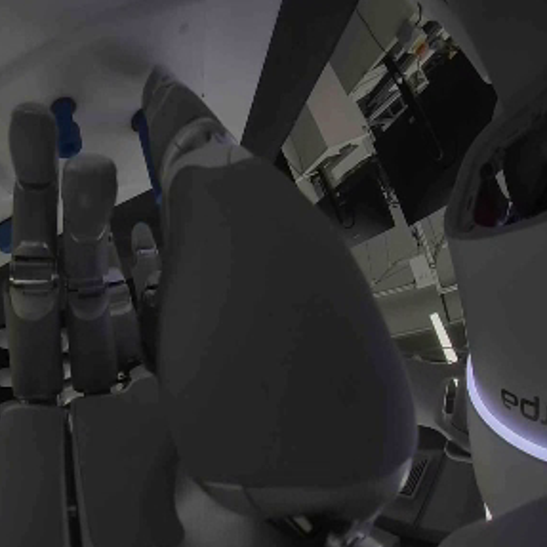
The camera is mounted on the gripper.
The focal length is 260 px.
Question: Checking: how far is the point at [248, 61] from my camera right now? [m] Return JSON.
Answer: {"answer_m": 0.138}

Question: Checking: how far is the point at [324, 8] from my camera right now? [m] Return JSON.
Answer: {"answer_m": 0.132}

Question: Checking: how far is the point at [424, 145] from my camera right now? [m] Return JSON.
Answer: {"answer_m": 0.904}

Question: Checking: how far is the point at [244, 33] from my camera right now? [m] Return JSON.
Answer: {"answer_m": 0.114}

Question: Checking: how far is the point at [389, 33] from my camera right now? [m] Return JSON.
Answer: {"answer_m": 0.703}

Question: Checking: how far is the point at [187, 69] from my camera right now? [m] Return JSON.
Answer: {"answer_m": 0.105}

